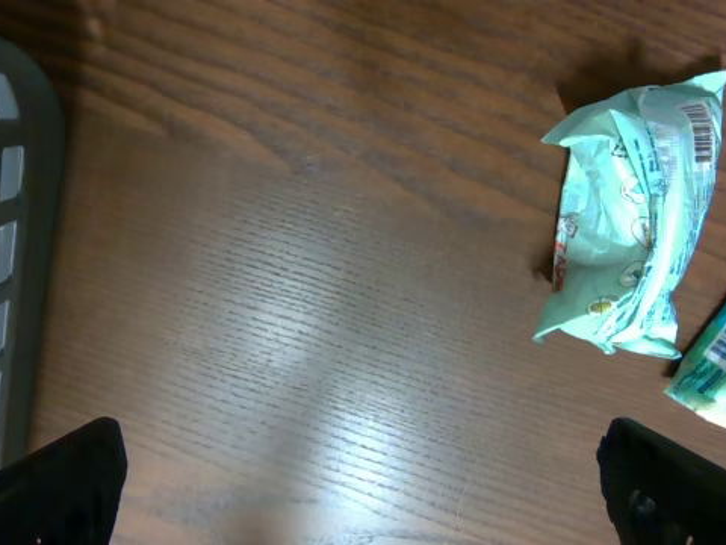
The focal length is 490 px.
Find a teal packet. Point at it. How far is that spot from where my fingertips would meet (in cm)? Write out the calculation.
Where the fingertips would meet: at (354, 447), depth ≈ 9.5 cm
Teal packet: at (643, 138), depth ≈ 18.2 cm
Ahead = object depth - fingertip depth = 18.2 - 9.5 = 8.7 cm
Right of the fingertips ≈ 10.7 cm
Down from the fingertips ≈ -8.4 cm
Straight-line distance = √(ahead² + right² + down²) = √(8.7² + 10.7² + (-8.4)²) = 16.1 cm
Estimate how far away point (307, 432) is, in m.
0.276
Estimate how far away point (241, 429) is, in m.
0.279
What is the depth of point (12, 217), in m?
0.197
